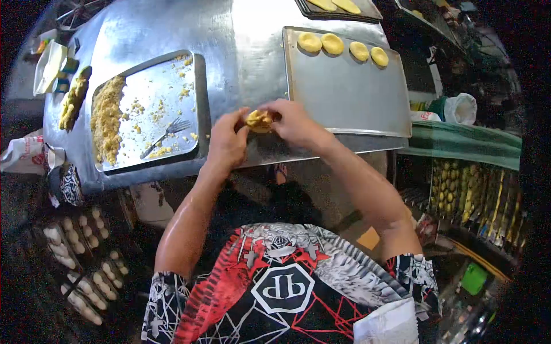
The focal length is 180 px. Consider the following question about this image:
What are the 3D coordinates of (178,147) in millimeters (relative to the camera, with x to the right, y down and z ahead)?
(-227, -74, 416)

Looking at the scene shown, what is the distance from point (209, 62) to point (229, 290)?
50.5 centimetres

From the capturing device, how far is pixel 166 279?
23.9cm

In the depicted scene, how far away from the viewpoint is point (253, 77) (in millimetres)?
405

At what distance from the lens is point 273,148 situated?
1.419 ft

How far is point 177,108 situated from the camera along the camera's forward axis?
398mm

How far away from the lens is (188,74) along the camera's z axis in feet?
1.26

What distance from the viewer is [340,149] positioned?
315mm

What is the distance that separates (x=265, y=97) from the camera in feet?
1.36

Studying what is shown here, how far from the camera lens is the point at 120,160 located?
40.2 centimetres

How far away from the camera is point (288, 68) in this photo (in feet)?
1.33

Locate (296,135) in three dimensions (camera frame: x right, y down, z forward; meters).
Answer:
(0.059, -0.077, 0.322)

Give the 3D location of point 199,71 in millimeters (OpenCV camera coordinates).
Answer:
(-170, -269, 375)
